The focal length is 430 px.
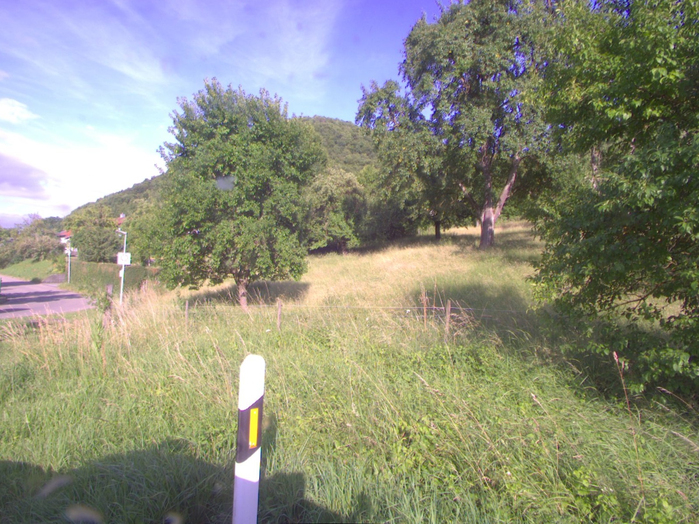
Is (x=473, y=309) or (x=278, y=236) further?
(x=278, y=236)

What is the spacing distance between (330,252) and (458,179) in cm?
1870

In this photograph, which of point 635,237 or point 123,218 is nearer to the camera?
point 635,237

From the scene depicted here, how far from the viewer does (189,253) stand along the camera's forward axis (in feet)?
42.5

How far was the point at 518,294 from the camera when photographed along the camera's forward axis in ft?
40.4

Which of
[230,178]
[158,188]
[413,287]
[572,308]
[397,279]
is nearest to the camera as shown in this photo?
[572,308]

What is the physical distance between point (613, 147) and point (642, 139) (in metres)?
0.63

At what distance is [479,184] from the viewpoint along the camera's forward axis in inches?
1052

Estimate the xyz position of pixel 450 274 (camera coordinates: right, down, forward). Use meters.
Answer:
(4.38, 0.52, 18.93)

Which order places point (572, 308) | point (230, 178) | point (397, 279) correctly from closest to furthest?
point (572, 308)
point (230, 178)
point (397, 279)

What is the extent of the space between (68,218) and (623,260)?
71.5 m

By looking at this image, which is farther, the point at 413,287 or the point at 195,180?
the point at 413,287

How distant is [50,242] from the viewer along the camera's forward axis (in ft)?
201

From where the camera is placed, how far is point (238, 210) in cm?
1536

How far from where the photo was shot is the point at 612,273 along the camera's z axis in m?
4.68

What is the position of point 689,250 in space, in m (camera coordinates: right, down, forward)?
(4.50, -0.14, 5.92)

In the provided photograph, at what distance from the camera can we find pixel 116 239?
5583 centimetres

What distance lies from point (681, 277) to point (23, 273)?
70.7 m

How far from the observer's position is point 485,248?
2641 centimetres

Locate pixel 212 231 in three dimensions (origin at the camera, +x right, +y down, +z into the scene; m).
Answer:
(-4.20, -0.91, 12.90)

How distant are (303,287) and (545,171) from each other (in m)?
17.9

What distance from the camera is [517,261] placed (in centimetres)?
2052

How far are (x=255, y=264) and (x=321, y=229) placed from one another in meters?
23.9
